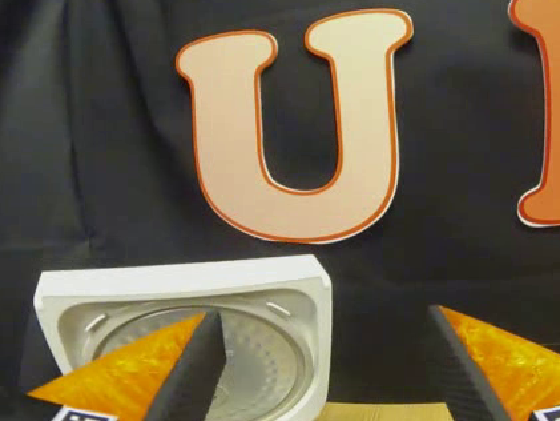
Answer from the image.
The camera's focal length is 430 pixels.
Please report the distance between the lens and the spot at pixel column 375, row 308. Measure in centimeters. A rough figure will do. 55 centimeters
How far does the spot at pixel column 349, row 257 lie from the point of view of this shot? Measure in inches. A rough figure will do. 21 inches
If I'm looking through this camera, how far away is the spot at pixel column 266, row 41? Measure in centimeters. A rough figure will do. 51 centimeters
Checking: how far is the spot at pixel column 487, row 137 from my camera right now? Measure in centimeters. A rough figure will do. 43 centimeters
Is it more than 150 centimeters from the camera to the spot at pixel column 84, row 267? no
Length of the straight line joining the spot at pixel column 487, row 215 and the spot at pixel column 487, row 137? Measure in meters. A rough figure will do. 0.10 meters
